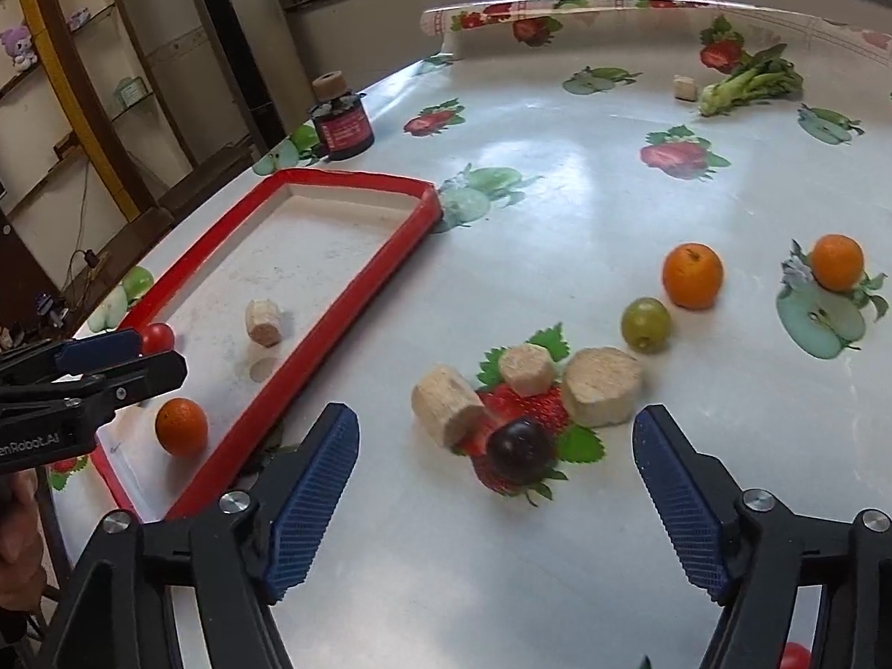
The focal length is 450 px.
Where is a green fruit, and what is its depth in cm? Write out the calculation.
Position in the image: (645, 323)
Edge pixels: (646, 297), (646, 354)
Span in the image = 354 − 297 = 57 px
Physical span ≈ 2.8 cm
Distance = focal length × physical span ÷ span in the image = 450 × 2.8 ÷ 57 = 22.1 cm
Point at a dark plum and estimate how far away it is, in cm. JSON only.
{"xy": [520, 450], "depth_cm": 17.9}
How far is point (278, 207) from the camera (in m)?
0.408
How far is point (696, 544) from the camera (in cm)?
7.3
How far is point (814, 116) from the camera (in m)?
0.356
